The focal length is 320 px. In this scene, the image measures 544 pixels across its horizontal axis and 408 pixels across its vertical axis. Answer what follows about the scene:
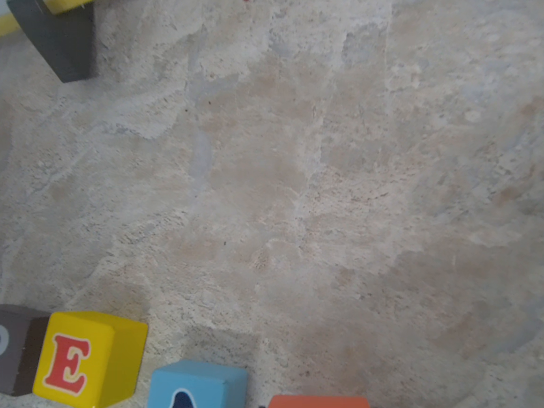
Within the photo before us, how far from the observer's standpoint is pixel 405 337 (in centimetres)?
10.8

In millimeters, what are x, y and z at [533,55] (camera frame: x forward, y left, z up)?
(119, -105, 55)

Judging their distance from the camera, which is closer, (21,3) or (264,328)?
(264,328)

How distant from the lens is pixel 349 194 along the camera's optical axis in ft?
0.424

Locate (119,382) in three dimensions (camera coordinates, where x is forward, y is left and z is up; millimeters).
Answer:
(129, 60, -67)

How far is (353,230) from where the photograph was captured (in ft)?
0.410

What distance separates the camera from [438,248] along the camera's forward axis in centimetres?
11.2

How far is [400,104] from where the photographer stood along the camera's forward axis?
0.132 metres

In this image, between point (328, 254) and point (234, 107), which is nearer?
point (328, 254)

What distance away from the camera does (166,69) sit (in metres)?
0.174

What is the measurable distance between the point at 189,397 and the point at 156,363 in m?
0.036

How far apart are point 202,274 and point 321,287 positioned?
5.3 cm

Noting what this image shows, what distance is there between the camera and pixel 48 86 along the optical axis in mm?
196

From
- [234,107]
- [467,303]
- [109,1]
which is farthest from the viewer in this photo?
[109,1]

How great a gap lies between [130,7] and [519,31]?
0.613ft

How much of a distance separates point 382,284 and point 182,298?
3.38 inches

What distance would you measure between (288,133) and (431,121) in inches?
2.40

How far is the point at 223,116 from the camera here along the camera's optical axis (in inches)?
6.21

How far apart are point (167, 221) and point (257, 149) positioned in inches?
2.03

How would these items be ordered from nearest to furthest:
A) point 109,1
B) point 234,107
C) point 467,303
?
point 467,303 → point 234,107 → point 109,1

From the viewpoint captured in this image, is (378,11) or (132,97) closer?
(378,11)

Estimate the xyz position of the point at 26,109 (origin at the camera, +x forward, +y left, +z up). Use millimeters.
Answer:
(197, 128, 45)

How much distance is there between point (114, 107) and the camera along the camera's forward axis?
0.179 meters
